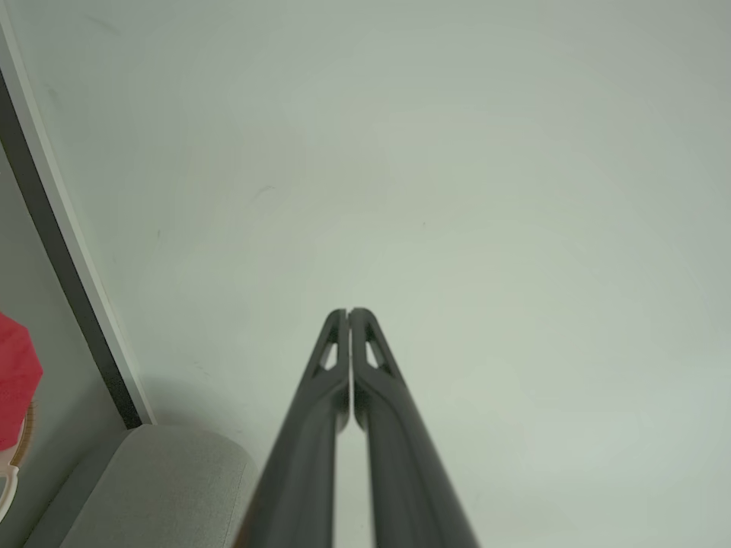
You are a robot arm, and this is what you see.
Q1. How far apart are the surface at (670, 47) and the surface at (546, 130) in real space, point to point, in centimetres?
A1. roughly 16.6 cm

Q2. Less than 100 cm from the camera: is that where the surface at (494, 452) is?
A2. yes

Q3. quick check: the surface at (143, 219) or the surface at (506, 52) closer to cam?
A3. the surface at (506, 52)

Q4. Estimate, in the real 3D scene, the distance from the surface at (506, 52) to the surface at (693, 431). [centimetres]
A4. roughly 89.1 cm

